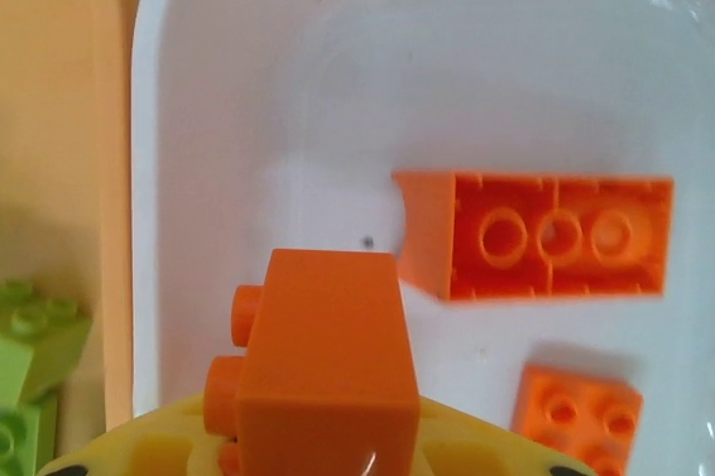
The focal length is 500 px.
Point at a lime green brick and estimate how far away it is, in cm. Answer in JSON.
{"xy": [0, 346], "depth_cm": 13.4}
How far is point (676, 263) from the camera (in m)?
0.141
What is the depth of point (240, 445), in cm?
5.6
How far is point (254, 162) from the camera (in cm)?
15.1
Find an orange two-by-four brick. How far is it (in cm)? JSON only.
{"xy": [320, 400], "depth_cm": 5.4}
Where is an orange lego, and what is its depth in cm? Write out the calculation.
Position in the image: (489, 236)
Opposite edges: (406, 234), (668, 242)
Size in pixels = sqrt((668 - 406)**2 + (242 - 234)**2) = 262 px
True size ~ 6.7 cm
Distance = focal length * true size / size in pixels = 500 * 6.7 / 262 = 12.8 cm
